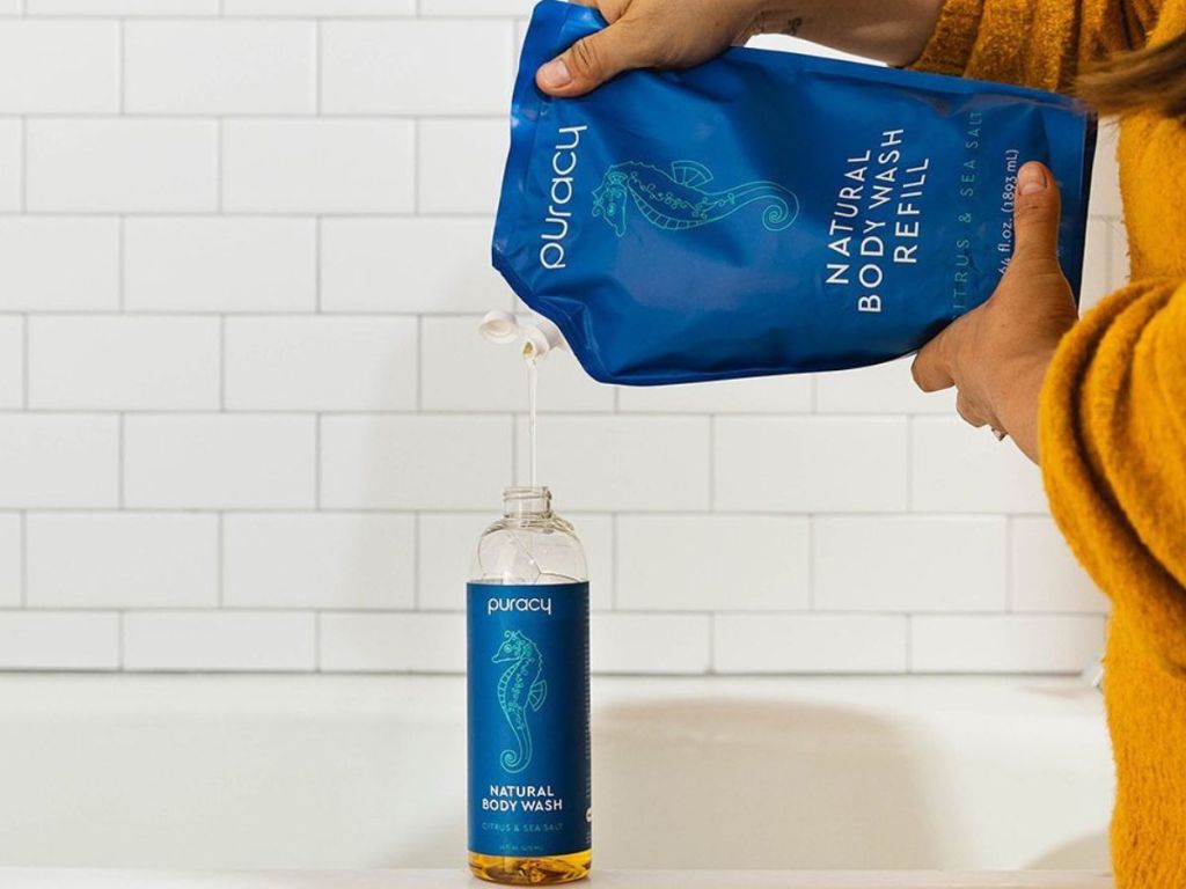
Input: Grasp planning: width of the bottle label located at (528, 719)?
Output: 5.6 centimeters wide.
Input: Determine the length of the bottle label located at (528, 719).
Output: I'd guess 13.0 centimeters.
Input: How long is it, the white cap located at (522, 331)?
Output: I'd guess 4.3 centimeters.
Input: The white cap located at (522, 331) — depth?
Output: Roughly 106.1 centimeters from the viewpoint.
